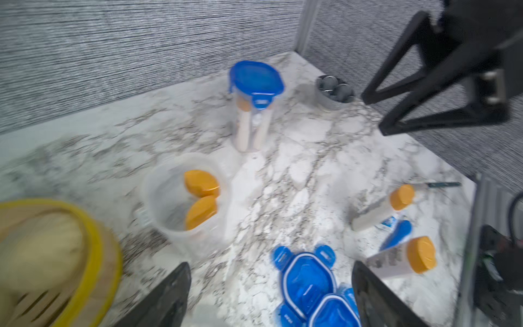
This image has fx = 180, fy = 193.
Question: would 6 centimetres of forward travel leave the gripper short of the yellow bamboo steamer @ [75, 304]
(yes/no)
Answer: No.

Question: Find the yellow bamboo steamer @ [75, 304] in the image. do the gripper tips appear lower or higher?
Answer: Higher.

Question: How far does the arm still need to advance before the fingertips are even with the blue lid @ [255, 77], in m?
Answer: 0.245 metres.

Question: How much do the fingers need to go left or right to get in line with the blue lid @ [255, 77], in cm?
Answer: Left by 1.9 centimetres.

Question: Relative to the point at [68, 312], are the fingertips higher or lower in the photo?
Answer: Higher.

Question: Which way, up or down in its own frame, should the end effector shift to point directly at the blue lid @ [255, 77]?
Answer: Up.

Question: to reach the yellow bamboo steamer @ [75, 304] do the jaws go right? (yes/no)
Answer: No.

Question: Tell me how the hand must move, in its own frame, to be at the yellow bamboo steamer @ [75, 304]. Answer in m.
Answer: Left by 0.176 metres; down by 0.093 metres; forward by 0.033 metres.

